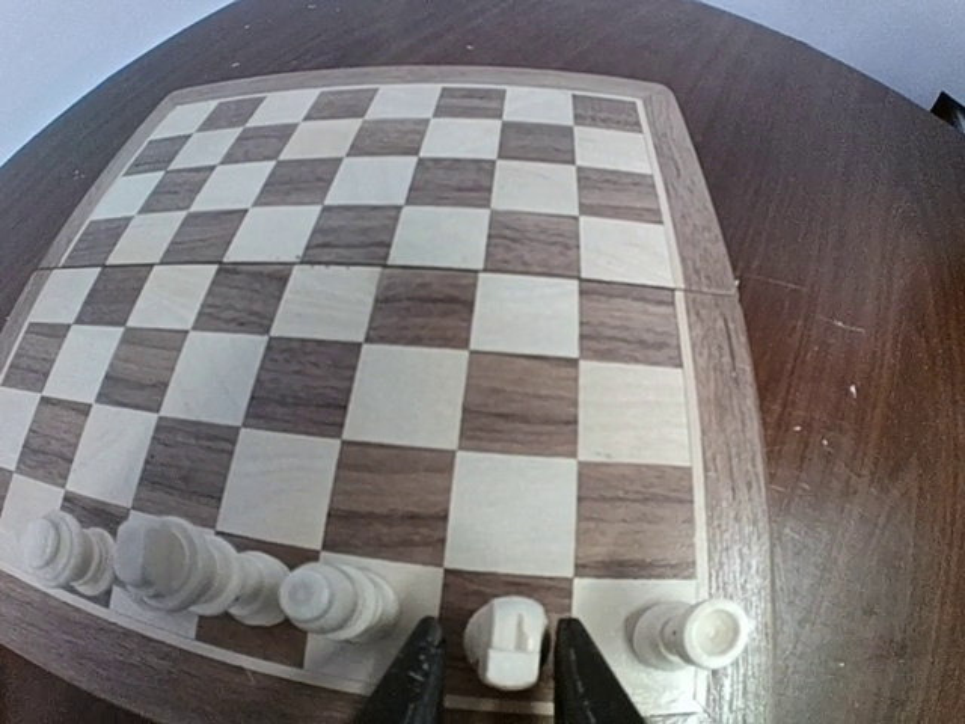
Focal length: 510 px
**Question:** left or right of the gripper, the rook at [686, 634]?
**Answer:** Right.

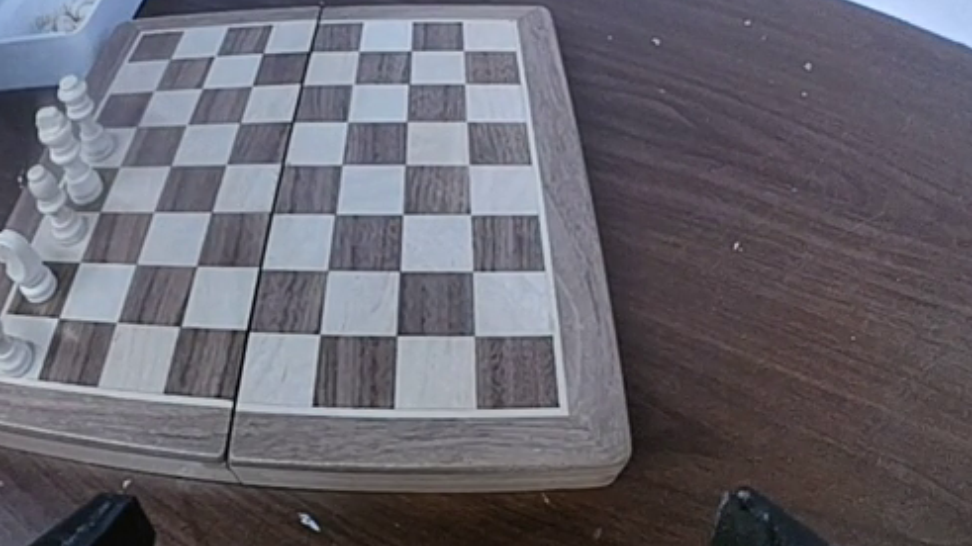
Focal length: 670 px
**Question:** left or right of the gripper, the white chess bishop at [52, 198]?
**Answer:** Left.

